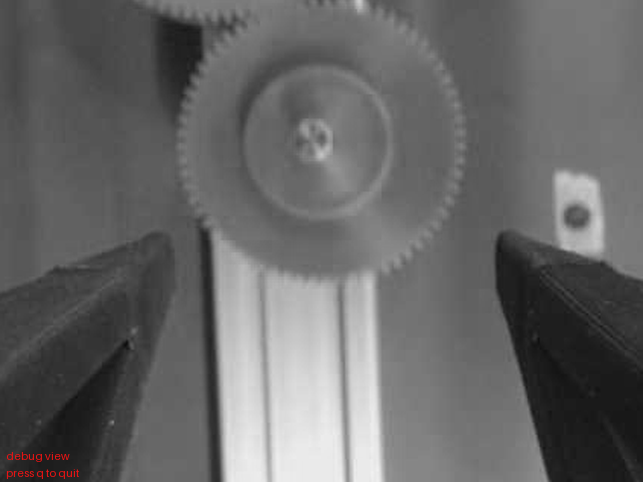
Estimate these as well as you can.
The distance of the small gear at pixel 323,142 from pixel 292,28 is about 0.049 metres.
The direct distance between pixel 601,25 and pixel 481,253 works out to 0.104 metres.
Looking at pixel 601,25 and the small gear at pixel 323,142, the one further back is pixel 601,25.
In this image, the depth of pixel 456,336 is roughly 0.397 metres.
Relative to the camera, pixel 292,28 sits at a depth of 0.339 metres.
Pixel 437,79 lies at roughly 0.335 metres from the camera.
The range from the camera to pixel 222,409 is 0.390 metres.
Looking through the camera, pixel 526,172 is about 0.389 metres away.
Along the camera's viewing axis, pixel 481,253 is 0.393 metres out.
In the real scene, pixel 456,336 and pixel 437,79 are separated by 0.115 metres, point to point.
